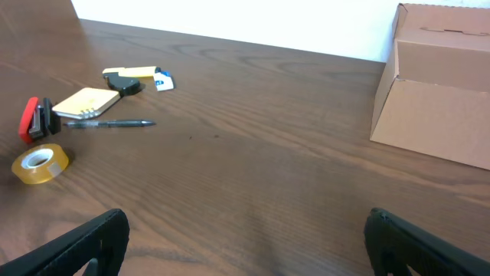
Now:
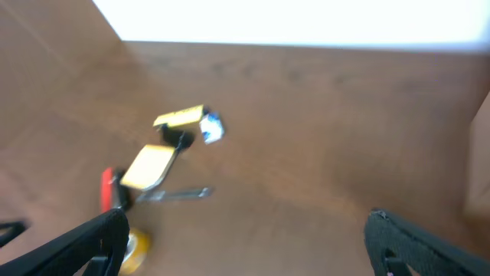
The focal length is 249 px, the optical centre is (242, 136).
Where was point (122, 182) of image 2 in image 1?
[53, 109]
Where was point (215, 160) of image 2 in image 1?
[161, 103]
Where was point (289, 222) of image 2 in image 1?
[227, 145]
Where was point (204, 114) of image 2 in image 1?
[157, 72]
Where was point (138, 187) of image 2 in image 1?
[73, 113]
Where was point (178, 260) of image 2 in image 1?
[106, 171]
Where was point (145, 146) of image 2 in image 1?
[87, 87]
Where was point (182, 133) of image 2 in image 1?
[133, 79]
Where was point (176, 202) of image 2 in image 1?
[113, 130]
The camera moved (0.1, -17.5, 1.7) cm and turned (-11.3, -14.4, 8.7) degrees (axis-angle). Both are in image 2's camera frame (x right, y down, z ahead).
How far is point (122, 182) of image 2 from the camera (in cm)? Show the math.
Same point in image 1: (53, 109)
Lens distortion: small
Without the rotation = (53, 109) rotated by (11.3, 14.4, -8.7) degrees = (129, 87)
Parallax in y = 87 - 182 = -95 px
Pixels from centre = 87 - 136 = -49 px
Depth = (focal length × move down - pixels from centre × move ahead) / parallax = (249 × (-17.5) - (-49) × 1.7) / (-95) = (-4357.5 - (-83.3)) / (-95) = -4274.2 / (-95) = 45.0 cm
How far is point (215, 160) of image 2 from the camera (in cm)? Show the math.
Same point in image 1: (161, 103)
Lens distortion: small
Without the rotation = (161, 103) rotated by (11.3, 14.4, -8.7) degrees = (217, 62)
Parallax in y = 62 - 160 = -98 px
Pixels from centre = 62 - 136 = -74 px
Depth = (focal length × move down - pixels from centre × move ahead) / parallax = (249 × (-17.5) - (-74) × 1.7) / (-98) = (-4357.5 - (-125.8)) / (-98) = -4231.7 / (-98) = 43.2 cm
